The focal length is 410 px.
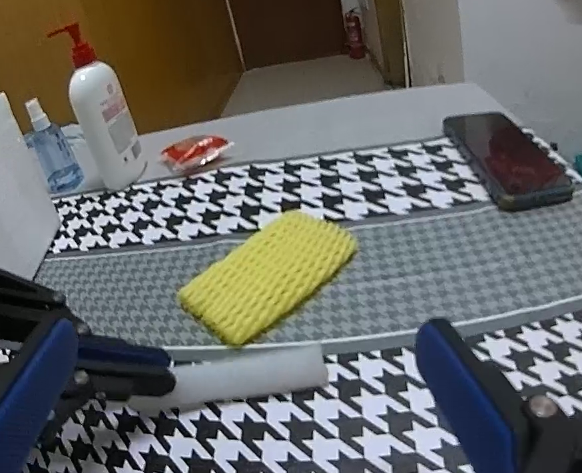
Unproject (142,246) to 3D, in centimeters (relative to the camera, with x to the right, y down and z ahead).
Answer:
(-13.0, 1.0, 34.3)

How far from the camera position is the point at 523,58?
1127mm

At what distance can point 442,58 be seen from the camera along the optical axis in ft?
4.516

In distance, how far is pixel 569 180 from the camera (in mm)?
283

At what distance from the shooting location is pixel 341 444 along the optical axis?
0.585ft

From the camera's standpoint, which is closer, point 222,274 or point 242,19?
point 222,274

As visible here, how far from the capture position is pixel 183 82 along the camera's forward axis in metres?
2.154

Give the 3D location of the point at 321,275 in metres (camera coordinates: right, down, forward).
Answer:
(0.020, 0.025, 0.261)

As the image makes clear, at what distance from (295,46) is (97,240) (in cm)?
372.3

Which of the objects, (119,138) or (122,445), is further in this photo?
(119,138)

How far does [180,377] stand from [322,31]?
3.878m

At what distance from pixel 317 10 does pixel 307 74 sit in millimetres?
736

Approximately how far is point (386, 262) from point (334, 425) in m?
0.123

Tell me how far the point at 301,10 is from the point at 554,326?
3832mm

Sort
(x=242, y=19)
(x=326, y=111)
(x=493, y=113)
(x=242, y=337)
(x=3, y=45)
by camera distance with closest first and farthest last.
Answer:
(x=242, y=337), (x=493, y=113), (x=326, y=111), (x=3, y=45), (x=242, y=19)

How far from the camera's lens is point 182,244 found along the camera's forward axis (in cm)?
33.4

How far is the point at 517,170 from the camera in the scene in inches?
12.10

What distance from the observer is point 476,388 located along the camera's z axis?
0.081 meters

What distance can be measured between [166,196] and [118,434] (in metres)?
0.263

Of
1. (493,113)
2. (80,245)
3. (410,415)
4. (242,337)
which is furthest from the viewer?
(493,113)

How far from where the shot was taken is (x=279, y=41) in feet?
11.742

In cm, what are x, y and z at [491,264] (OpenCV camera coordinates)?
(13.5, 2.1, 25.1)
